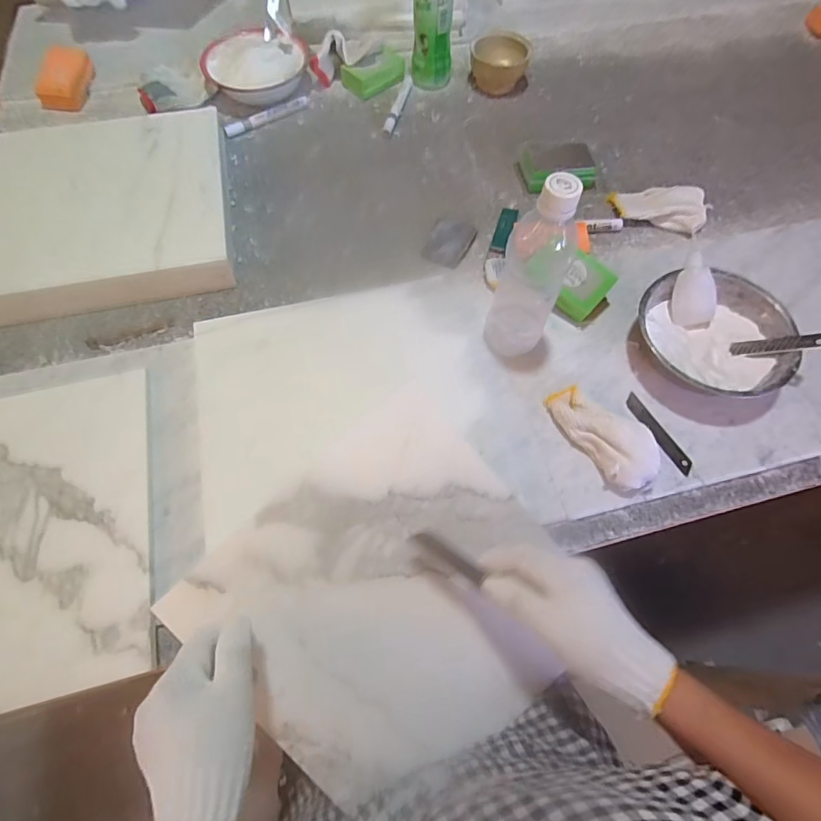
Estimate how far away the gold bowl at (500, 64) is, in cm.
75.5
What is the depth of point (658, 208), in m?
0.62
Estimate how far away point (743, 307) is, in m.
0.49
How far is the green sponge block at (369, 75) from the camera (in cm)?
76.0
